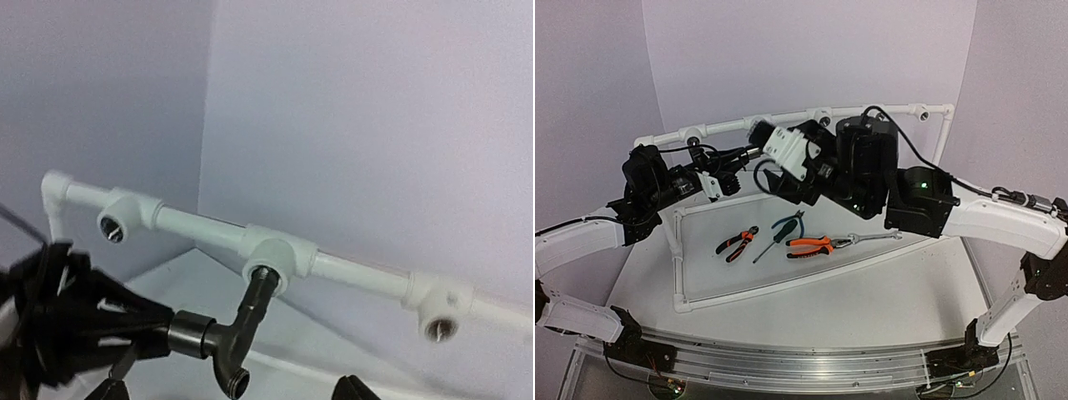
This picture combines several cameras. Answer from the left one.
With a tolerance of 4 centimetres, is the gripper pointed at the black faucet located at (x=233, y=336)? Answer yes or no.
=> no
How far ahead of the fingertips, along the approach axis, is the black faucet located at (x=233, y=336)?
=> 8.7 centimetres
